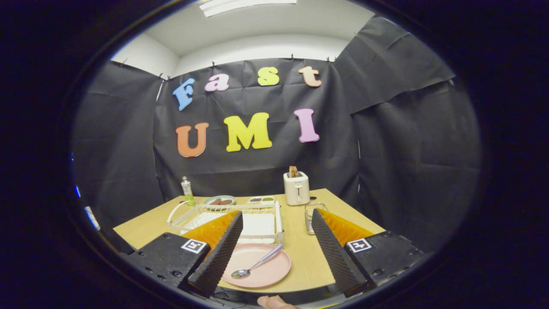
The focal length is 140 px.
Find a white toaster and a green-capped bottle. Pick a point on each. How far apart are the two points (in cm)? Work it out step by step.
White toaster: at (297, 187), depth ≈ 64.1 cm
Green-capped bottle: at (187, 191), depth ≈ 67.5 cm
Difference in the image plane ≈ 63.8 cm
Depth difference = 67.5 − 64.1 = 3.4 cm
Total distance = √(difference in the image plane² + depth difference²) = √(63.8² + 3.4²) = 63.9 cm
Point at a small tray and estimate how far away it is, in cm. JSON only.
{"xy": [261, 199], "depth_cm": 76.2}
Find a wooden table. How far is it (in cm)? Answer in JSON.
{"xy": [306, 252], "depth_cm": 28.3}
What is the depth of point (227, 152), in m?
0.96
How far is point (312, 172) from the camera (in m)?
1.00
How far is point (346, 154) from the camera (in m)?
1.00
